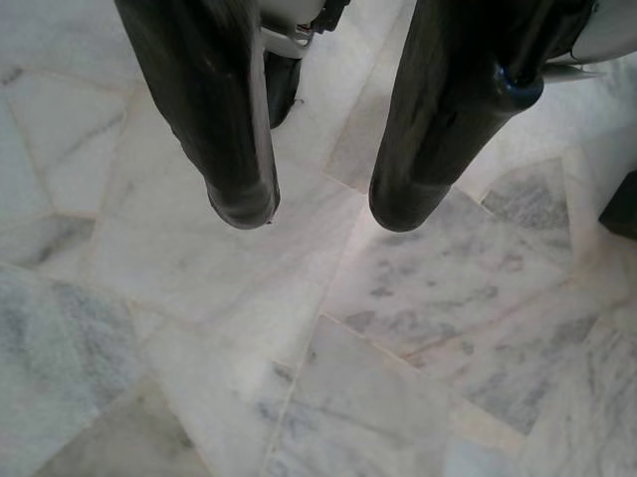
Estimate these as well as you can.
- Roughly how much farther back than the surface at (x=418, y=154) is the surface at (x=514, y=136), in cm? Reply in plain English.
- That's about 65.0 cm.
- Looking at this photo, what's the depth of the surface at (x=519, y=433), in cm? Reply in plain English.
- It's 78.1 cm away.
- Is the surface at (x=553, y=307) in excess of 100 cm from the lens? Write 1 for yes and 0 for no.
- 0
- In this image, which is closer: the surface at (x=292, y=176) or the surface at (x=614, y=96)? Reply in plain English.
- The surface at (x=292, y=176) is closest.
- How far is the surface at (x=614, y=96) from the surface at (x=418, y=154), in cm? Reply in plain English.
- Just about 93.0 cm.
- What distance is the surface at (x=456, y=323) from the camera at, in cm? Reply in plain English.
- Close to 72.6 cm.
